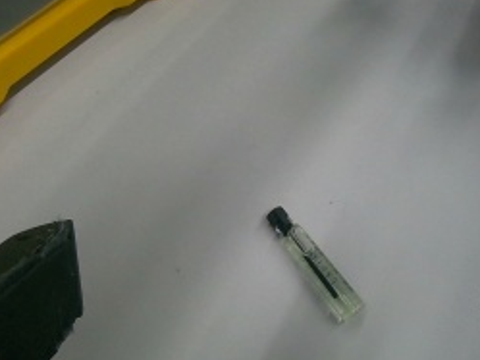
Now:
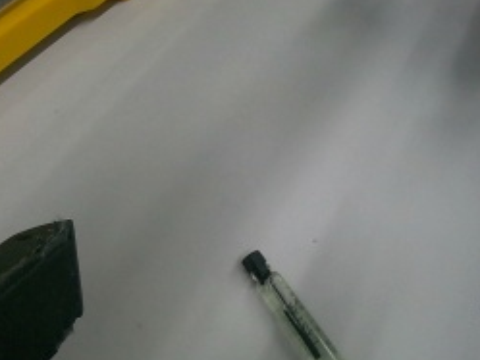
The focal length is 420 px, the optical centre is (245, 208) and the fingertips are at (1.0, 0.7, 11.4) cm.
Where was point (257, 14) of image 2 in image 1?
[273, 11]
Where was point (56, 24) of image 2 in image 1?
[97, 17]
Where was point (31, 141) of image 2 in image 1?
[78, 116]
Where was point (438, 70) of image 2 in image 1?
[440, 61]
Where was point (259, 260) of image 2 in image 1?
[282, 214]
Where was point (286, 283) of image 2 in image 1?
[306, 234]
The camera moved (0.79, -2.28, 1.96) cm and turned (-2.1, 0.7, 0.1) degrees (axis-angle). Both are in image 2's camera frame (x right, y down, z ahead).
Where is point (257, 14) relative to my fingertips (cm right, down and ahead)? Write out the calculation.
Same point in image 1: (273, 11)
Lens distortion: small
Corrected for the turn = (273, 11) rotated by (2.1, -0.7, -0.1) degrees = (268, -8)
Parallax in y = -8 - 14 = -22 px
Pixels from centre = -8 - 208 = -216 px
Depth = (focal length × move down - pixels from centre × move ahead) / parallax = (420 × (-2.28) - (-216) × 1.96) / (-22) = (-957.6 - (-423.36)) / (-22) = -534.24 / (-22) = 24.3 cm
Right of the camera = (x - centre x) × depth / focal length = (257 - 245) × 24.3 / 420 = 0.7 cm
Down from the camera = (y - centre y) × depth / focal length = (14 - 208) × 24.3 / 420 = -11.2 cm
From the fingertips = (right, down, depth) - fingertips = (0.7, -11.2, 24.3) - (1.0, 0.7, 11.4) = (-0.3, -11.9, 12.9) cm
Between the fingers? no
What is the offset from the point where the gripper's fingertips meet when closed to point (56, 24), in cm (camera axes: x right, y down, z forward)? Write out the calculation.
Same point in image 1: (97, 17)
Lens distortion: small
Corrected for the turn = (97, 17) rotated by (2.1, -0.7, -0.1) degrees = (88, -3)
Parallax in x = 88 - 56 = 32 px
Pixels from centre = 88 - 245 = -157 px
Depth = (focal length × move right - pixels from centre × move ahead) / parallax = (420 × 0.79 - (-157) × 1.96) / 32 = (331.8 - (-307.72)) / 32 = 639.52 / 32 = 20.0 cm
Right of the camera ≈ -9.1 cm
Down from the camera ≈ -8.9 cm
From the fingertips = (right, down, depth) - fingertips = (-9.1, -8.9, 20.0) - (1.0, 0.7, 11.4) = (-10.1, -9.6, 8.6) cm
Between the fingers? no
